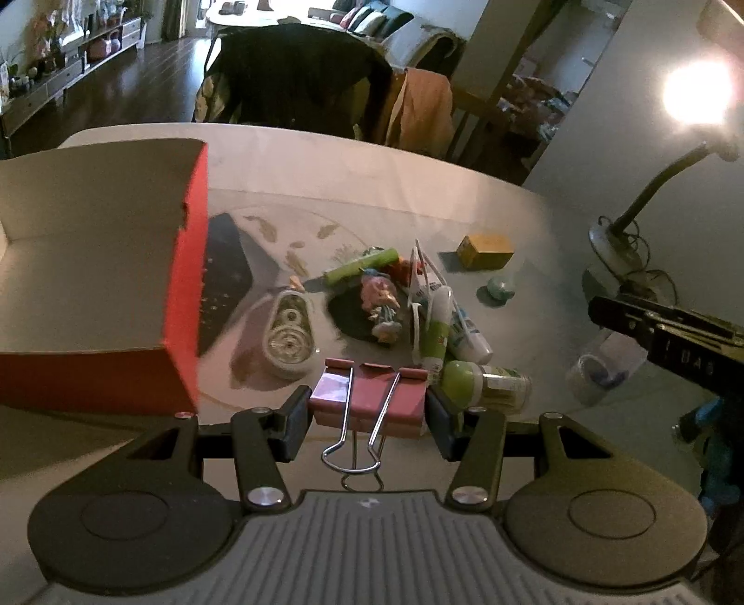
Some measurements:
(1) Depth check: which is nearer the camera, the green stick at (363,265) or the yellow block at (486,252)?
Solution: the green stick
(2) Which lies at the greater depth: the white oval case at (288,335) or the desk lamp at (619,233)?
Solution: the desk lamp
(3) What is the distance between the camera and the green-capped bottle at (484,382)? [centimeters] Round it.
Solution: 27 cm
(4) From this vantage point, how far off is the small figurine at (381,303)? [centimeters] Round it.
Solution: 31 cm
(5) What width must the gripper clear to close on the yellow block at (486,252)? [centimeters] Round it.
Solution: 5 cm
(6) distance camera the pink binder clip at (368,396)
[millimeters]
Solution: 142 mm
